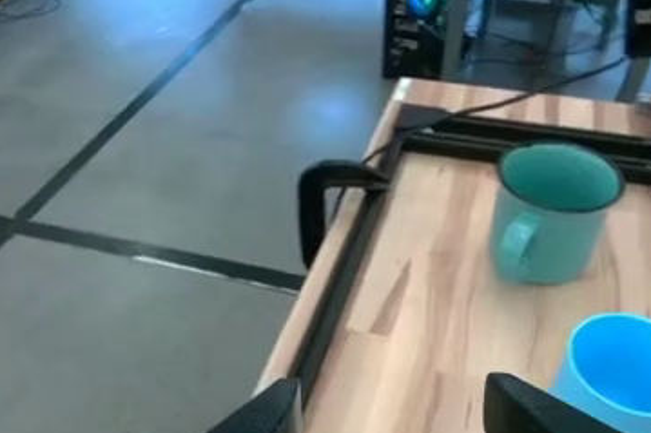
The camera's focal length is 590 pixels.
required jaw opening for the teal mug at [561, 183]: 3.5 inches
the teal mug at [561, 183] ↔ the blue mug at [630, 377] distance: 8.0 inches
max dimension of the teal mug at [561, 183]: 5.2 inches
